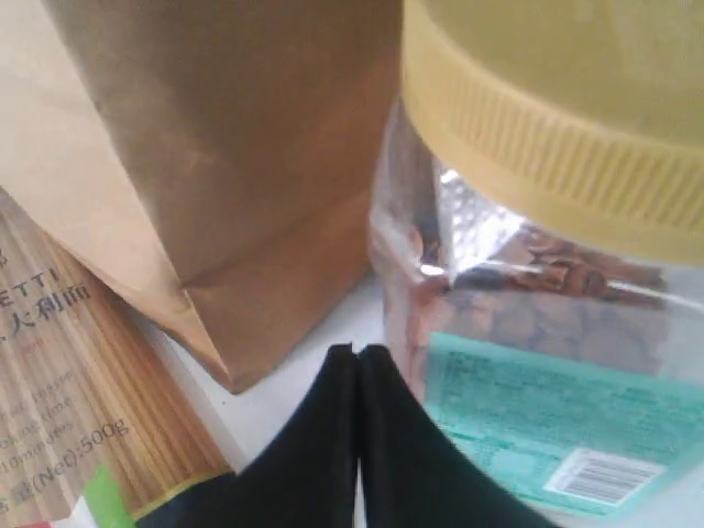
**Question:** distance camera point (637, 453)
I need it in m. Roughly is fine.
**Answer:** 0.12 m

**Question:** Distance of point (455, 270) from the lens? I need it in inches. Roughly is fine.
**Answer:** 4 in

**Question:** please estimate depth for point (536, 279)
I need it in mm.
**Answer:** 97 mm

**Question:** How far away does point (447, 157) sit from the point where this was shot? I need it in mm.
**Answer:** 87 mm

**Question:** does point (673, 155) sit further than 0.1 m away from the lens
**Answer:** no

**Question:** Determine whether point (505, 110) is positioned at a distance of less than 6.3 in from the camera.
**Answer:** yes

